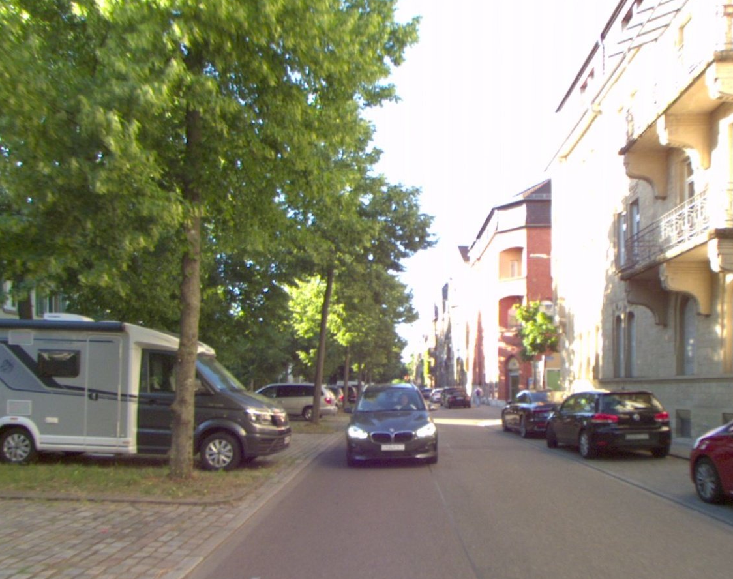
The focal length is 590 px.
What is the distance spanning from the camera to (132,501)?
7881mm

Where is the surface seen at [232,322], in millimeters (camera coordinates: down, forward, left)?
(1667, 27735, 6097)

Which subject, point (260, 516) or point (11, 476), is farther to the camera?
point (11, 476)

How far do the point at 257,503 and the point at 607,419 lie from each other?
7.17 metres

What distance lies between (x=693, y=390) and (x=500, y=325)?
30.2 metres

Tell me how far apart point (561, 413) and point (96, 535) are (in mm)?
10754

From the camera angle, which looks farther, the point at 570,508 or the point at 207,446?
the point at 207,446

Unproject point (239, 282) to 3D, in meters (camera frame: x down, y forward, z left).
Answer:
(-0.11, 23.03, 4.74)

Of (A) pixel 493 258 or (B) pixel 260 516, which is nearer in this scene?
(B) pixel 260 516

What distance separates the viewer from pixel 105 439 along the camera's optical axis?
1023 cm

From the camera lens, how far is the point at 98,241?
7300mm

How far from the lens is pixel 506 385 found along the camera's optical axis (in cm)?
4324

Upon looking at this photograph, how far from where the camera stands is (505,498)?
8.26 meters

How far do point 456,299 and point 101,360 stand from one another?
67.1 m

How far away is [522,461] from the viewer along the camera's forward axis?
1241cm

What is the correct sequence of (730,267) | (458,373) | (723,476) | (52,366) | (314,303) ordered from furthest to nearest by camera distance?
(458,373) → (314,303) → (730,267) → (52,366) → (723,476)

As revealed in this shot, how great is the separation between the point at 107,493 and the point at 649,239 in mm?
15912

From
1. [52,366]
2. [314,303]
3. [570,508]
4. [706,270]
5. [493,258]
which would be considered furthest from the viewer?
[493,258]

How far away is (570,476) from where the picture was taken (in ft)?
34.1

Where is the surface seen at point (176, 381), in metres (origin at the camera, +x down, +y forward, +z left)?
(1.66, 10.50, 3.33)

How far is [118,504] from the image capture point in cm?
771

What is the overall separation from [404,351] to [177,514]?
40604 millimetres

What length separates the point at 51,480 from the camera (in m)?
9.29
